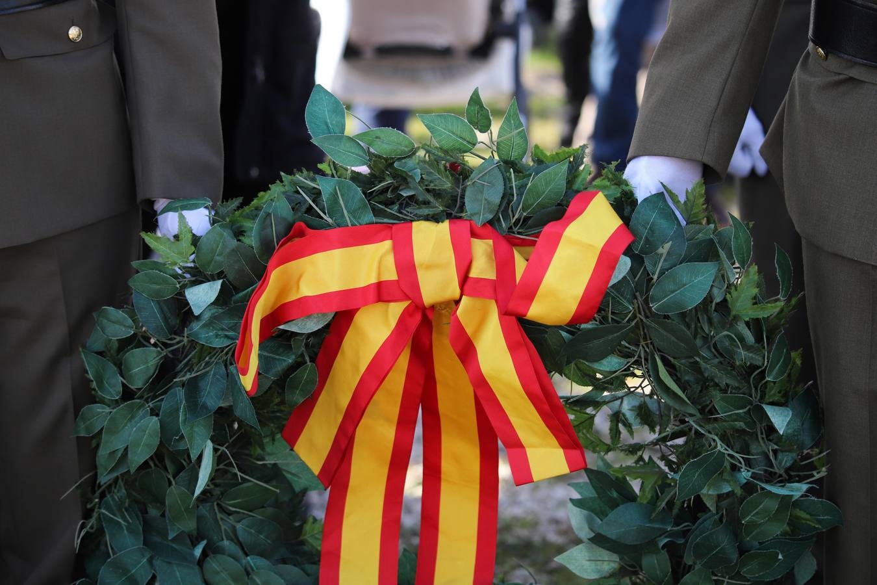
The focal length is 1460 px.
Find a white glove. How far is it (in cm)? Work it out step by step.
Position in the image: (663, 173)
Opposite edges: (624, 175), (701, 177)
Apparent size = √((701 − 624)² + (177 − 175)²) = 77 px
Actual size ≈ 9.1 cm
Distance = focal length × actual size / apparent size = 1460 × 9.1 / 77 = 172.5 cm
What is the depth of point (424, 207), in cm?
169.9
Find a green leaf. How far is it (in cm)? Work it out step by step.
Position in the image: (635, 524)
Opposite edges: (596, 527), (672, 520)
Apparent size = √((672 − 596)² + (527 − 520)²) = 76 px
Actual size ≈ 9.2 cm
Distance = focal length × actual size / apparent size = 1460 × 9.2 / 76 = 176.7 cm
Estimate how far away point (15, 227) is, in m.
1.712
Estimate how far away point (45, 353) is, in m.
1.805
